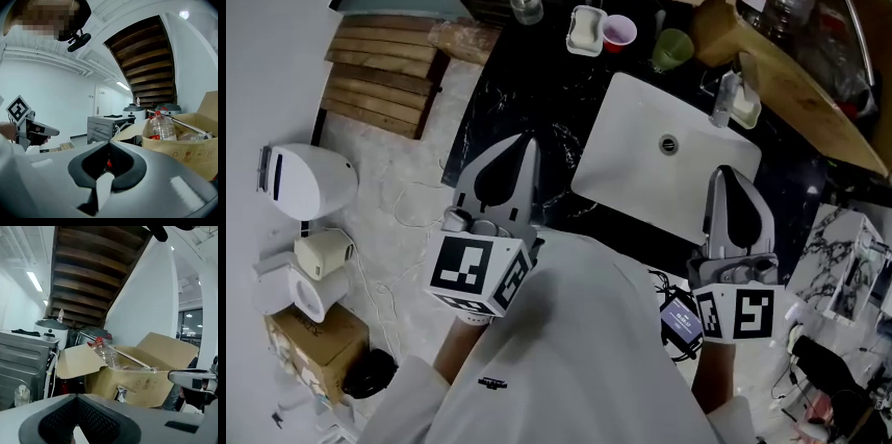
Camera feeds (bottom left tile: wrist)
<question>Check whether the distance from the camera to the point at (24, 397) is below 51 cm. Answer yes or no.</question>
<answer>yes</answer>
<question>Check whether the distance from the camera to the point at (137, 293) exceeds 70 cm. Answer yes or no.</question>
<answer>yes</answer>
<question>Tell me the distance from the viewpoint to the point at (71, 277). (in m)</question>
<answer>1.589 m</answer>
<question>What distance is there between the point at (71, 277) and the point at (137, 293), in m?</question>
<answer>1.152 m</answer>
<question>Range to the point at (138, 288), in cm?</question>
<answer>161.5 cm</answer>
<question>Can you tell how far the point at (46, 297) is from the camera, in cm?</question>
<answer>400.5 cm</answer>
